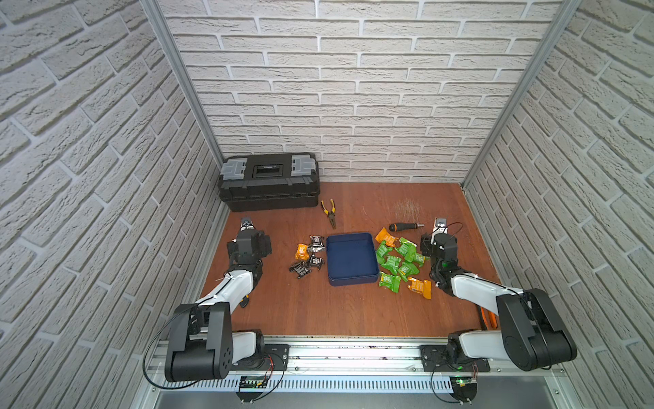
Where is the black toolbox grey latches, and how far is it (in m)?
(275, 180), 0.999 m
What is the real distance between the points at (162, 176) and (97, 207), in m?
0.235
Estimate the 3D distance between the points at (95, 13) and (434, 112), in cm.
102.9
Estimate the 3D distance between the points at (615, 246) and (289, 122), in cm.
105.7
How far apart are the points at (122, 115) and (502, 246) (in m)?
1.330
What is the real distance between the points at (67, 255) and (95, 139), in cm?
25.4
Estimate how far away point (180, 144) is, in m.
0.872
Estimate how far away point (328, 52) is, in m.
0.812
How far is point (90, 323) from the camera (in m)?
0.558
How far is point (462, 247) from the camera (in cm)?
100.9
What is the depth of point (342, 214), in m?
1.110
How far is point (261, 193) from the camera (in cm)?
102.9
